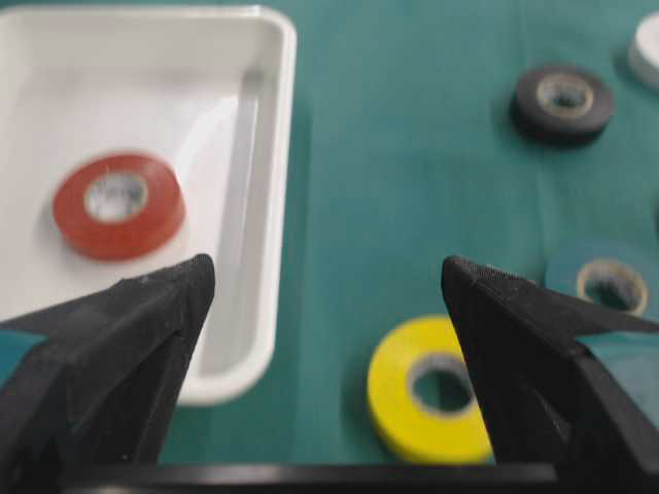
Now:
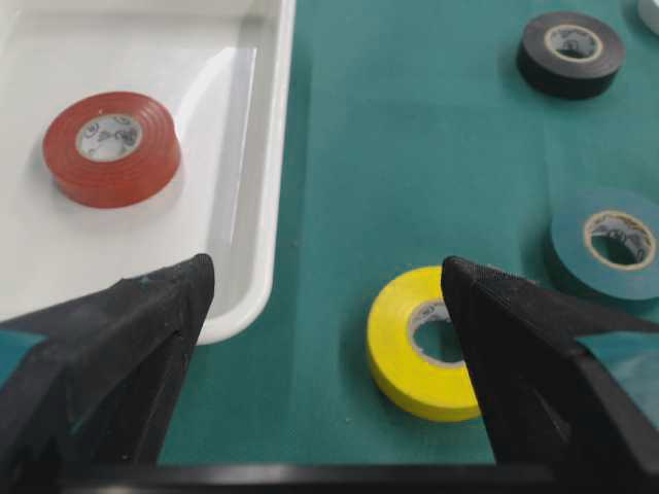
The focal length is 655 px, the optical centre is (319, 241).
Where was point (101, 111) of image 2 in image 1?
[108, 170]
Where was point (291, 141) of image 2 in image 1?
[292, 194]
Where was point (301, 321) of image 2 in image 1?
[303, 372]
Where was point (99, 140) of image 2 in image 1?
[106, 197]
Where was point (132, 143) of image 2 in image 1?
[138, 200]
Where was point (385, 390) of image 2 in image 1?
[386, 441]
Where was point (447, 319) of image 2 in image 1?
[446, 369]
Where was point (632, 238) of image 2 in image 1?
[625, 288]
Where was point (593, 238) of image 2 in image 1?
[586, 288]
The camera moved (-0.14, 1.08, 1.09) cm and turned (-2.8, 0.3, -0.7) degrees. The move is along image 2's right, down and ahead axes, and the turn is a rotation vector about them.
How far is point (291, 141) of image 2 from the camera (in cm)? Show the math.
Match in image 1: (292, 194)
Lens distortion: small
Without the rotation = (292, 194) rotated by (2.8, -0.3, 0.7) degrees = (289, 161)
Parallax in y = 161 − 141 = 20 px
Pixels from centre = 161 − 241 = -80 px
Depth = (focal length × move down − pixels from centre × move ahead) / parallax = (655 × 1.08 − (-80) × 1.09) / 20 = (707.4 − (-87.2)) / 20 = 794.6 / 20 = 39.7 cm
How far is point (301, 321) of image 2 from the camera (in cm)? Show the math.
Match in image 1: (303, 372)
Lens distortion: small
Without the rotation = (303, 372) rotated by (2.8, -0.3, 0.7) degrees = (298, 339)
Parallax in y = 339 − 321 = 18 px
Pixels from centre = 339 − 241 = 98 px
Depth = (focal length × move down − pixels from centre × move ahead) / parallax = (655 × 1.08 − 98 × 1.09) / 18 = (707.4 − 106.82) / 18 = 600.58 / 18 = 33.4 cm
